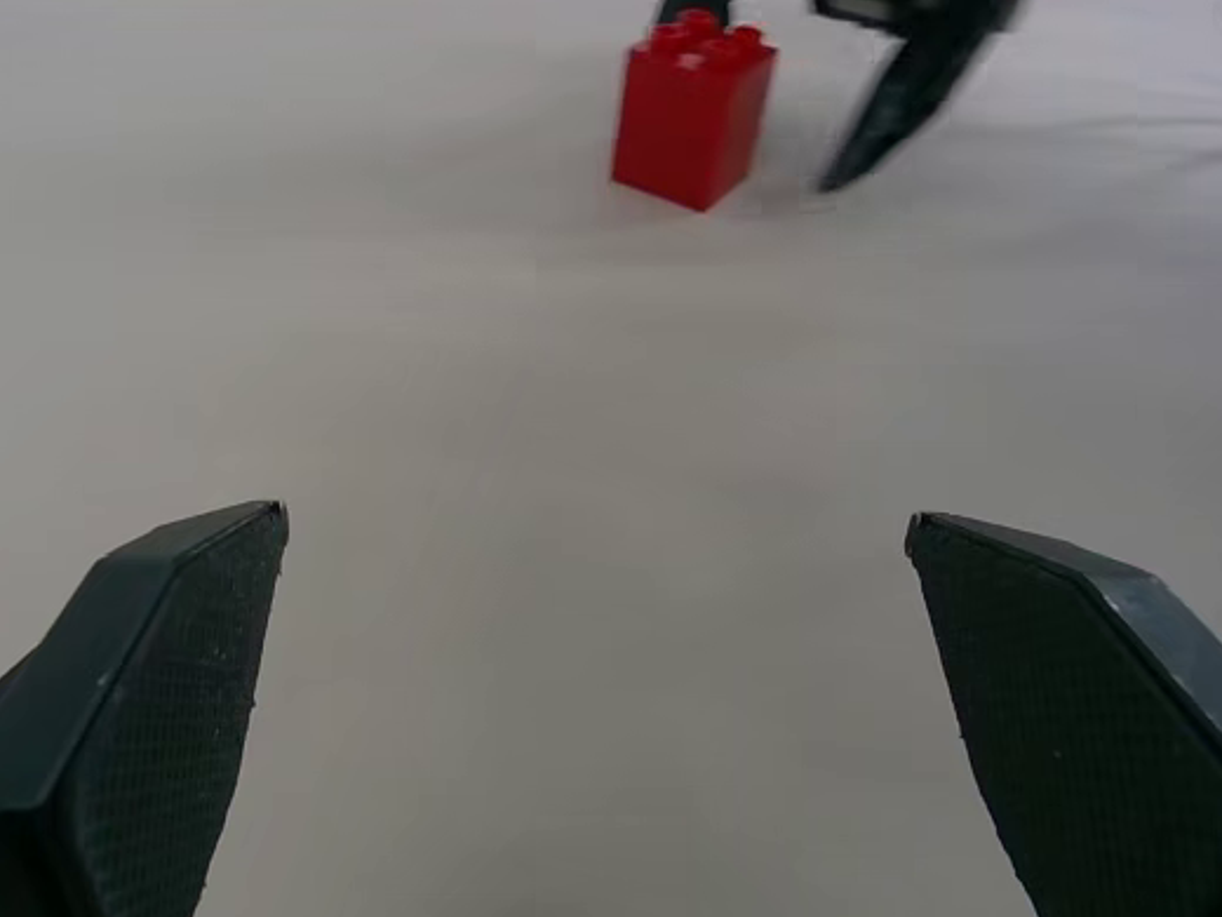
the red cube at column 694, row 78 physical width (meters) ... 0.041
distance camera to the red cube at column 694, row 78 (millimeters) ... 255
